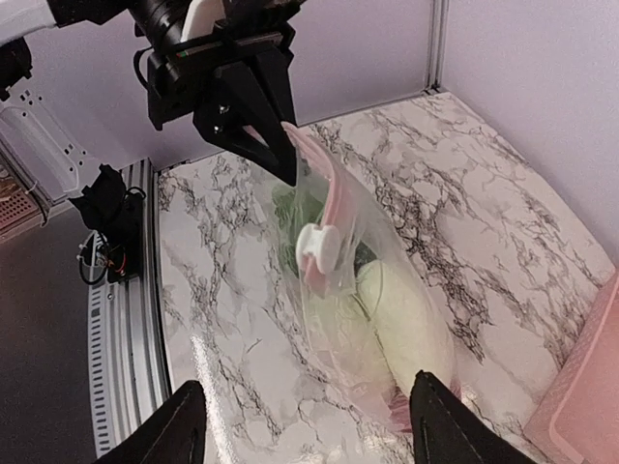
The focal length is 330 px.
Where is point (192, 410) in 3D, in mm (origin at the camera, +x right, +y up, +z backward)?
(-31, -52, -82)

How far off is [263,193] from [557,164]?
1.803ft

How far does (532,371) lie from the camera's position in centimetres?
33.0

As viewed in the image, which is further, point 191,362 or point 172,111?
point 191,362

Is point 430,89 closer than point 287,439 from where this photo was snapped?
No

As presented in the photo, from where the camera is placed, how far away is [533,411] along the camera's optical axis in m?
0.30

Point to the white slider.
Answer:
(319,249)

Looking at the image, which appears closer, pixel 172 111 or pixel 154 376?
pixel 172 111

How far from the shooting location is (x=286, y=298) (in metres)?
0.45

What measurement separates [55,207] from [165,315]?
47.4 cm

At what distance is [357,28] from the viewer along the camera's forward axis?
622 mm

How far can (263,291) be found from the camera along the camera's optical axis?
460 mm

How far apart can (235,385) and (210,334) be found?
0.08m

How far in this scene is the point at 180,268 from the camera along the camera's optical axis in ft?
1.65

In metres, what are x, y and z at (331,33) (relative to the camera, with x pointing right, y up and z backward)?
(0.062, 0.410, -0.615)

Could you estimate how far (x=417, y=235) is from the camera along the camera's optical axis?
18.97 inches

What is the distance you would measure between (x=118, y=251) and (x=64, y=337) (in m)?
0.18

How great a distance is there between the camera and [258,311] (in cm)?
44.2
